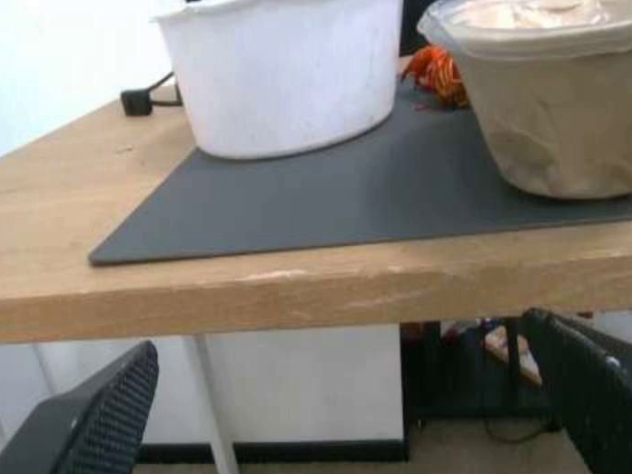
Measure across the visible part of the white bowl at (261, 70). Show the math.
Actual span: about 17.5 cm
Endpoints: (183, 96), (400, 24)
Span in pixels = sqrt((400 - 183)^2 + (96 - 24)^2) = 229 px
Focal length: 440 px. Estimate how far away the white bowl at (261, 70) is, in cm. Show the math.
Distance = focal length * actual span / span in pixels = 440 * 17.5 / 229 = 33.6 cm
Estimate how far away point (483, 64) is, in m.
0.181
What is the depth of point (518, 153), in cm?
20.5
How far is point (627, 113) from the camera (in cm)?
17.2
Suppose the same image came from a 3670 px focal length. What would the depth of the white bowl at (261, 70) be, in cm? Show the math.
Distance = focal length * actual span / span in pixels = 3670 * 17.5 / 229 = 280.5 cm
